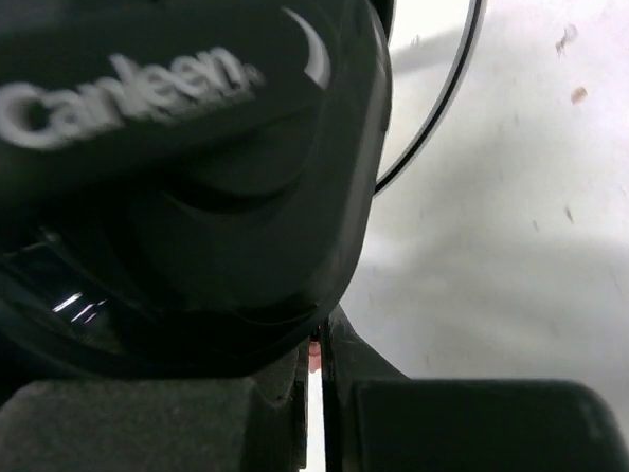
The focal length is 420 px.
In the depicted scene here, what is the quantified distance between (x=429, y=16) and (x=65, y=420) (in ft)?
0.867

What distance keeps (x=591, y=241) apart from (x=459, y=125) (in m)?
0.086

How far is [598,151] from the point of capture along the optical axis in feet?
0.483

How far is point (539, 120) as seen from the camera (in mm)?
169

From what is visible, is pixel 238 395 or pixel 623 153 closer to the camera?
pixel 238 395

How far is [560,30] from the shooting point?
172 millimetres

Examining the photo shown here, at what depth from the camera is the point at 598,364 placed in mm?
130

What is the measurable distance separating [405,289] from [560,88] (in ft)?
0.355

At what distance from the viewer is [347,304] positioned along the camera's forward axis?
23.2 centimetres

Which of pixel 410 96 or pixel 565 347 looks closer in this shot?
pixel 565 347

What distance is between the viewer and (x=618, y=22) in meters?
0.154

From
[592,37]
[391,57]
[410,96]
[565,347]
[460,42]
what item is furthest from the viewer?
[391,57]

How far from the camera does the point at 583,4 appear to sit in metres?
0.166

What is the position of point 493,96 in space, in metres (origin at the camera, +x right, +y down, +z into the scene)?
(0.082, -0.064, 0.190)

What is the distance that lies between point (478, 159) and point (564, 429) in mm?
174

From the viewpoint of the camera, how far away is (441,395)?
1.29 inches

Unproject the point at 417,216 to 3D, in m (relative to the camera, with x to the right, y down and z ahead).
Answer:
(0.052, -0.010, 0.208)

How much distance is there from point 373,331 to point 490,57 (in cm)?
14.5

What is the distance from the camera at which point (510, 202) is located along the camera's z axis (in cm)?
16.9

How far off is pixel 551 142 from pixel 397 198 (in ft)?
0.261

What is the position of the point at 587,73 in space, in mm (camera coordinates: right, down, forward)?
(105, -63, 158)

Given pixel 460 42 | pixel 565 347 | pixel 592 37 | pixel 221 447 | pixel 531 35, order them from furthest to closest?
pixel 460 42 → pixel 531 35 → pixel 592 37 → pixel 565 347 → pixel 221 447

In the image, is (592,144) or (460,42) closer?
(592,144)
